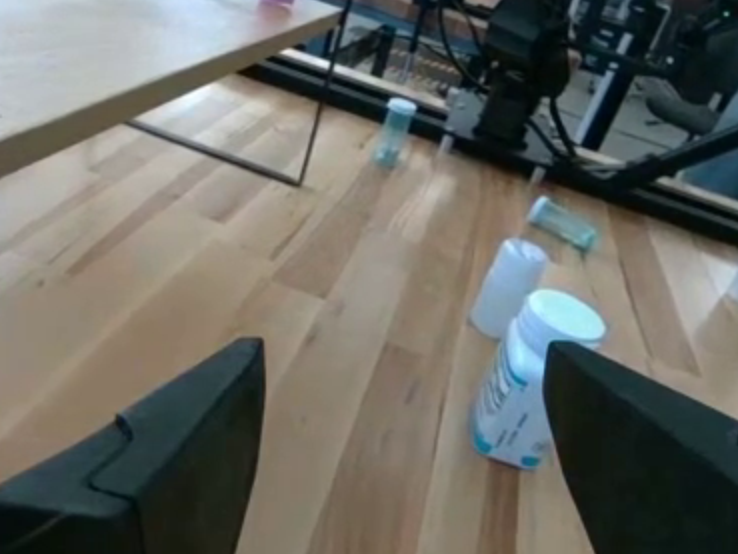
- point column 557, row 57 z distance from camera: 67.8 cm
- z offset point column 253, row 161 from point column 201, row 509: 48.6 cm
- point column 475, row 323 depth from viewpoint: 43.9 cm
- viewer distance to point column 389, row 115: 64.3 cm
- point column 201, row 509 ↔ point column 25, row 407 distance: 25.1 cm
